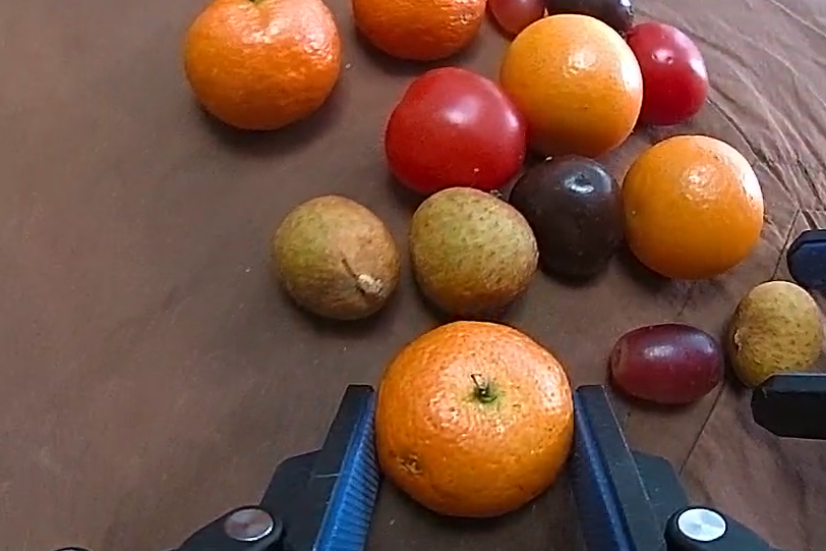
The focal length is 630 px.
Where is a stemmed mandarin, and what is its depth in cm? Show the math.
Pixel: (475, 416)
Opposite edges: (375, 420), (573, 420)
Size in pixels = 573 - 375 = 198 px
Actual size: about 3.6 cm
Depth = focal length * actual size / size in pixels = 630 * 3.6 / 198 = 11.5 cm
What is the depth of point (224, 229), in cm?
14.5
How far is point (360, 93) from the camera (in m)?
0.172
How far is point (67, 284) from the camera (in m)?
0.130
